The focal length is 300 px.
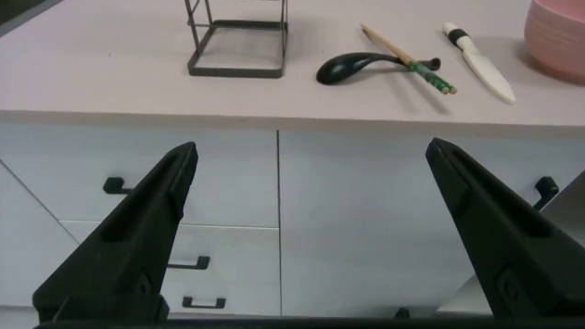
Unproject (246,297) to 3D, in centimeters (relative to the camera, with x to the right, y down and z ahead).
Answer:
(-10.9, 31.0, 70.4)

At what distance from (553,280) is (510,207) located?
27mm

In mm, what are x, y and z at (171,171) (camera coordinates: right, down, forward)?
(-43, 3, 109)

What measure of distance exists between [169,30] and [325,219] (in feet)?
1.247

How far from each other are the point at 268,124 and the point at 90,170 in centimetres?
26.7

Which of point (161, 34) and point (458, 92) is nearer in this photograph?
point (458, 92)

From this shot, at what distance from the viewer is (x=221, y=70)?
36.9 cm

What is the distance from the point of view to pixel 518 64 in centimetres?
41.1

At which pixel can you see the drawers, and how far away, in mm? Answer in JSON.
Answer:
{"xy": [197, 267], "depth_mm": 557}

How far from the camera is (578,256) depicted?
0.246 feet

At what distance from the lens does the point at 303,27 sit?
0.487m

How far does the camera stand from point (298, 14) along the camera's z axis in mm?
531

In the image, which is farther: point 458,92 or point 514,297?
point 458,92

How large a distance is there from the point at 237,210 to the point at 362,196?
183 mm

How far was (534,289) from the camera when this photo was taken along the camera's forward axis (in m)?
0.073

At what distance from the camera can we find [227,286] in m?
0.664

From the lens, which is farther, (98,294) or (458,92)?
(458,92)

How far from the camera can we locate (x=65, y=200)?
460mm
